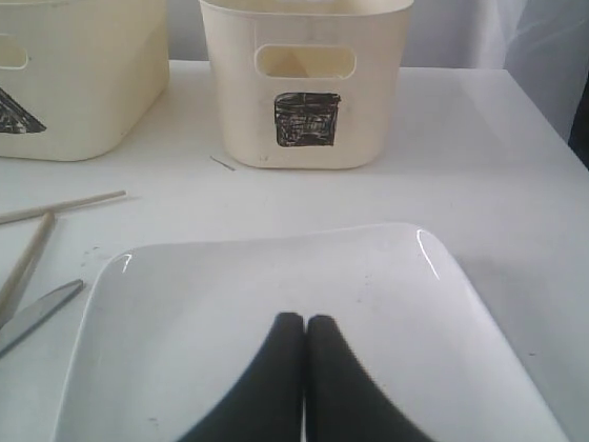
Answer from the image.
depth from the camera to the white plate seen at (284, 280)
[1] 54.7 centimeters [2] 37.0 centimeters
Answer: [2] 37.0 centimeters
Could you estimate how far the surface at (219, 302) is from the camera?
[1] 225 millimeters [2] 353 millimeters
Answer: [2] 353 millimeters
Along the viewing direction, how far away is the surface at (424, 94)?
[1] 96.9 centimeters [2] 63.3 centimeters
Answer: [2] 63.3 centimeters
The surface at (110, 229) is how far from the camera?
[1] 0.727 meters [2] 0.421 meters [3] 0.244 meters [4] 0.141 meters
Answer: [2] 0.421 meters
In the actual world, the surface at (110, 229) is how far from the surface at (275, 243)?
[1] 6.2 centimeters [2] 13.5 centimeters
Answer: [2] 13.5 centimeters
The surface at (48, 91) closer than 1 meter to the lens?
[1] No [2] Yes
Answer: [2] Yes
